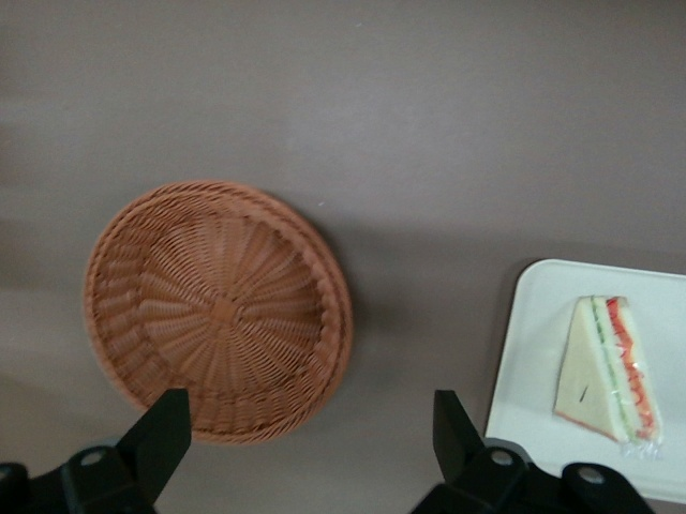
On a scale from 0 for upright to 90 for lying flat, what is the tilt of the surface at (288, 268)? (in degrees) 88
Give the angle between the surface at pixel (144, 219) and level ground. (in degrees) 58
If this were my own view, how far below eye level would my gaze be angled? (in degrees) 77
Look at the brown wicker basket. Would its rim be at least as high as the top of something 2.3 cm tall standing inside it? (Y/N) Y
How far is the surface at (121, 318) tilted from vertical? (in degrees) 34
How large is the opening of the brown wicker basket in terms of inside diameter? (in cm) 27.3
